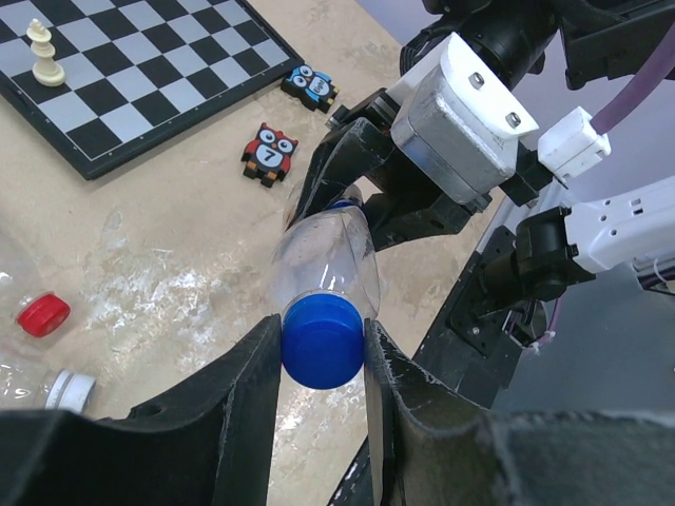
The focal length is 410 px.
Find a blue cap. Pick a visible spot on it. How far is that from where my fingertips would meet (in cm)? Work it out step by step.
Where the fingertips would meet: at (321, 324), depth ≈ 14.8 cm
Blue cap: at (322, 337), depth ≈ 13.8 cm
Forward = object depth − fingertip depth = 13.8 − 14.8 = -1.0 cm
Right of the fingertips ≈ 0.1 cm
Down from the fingertips ≈ 0.3 cm
Distance = √(forward² + right² + down²) = √((-1.0)² + 0.1² + 0.3²) = 1.0 cm
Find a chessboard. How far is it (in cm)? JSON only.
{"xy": [153, 67], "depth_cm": 44.4}
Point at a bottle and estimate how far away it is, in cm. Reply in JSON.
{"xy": [322, 285], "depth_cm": 16.2}
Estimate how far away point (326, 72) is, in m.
0.585
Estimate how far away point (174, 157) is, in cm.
43.9
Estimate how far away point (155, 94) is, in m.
0.434
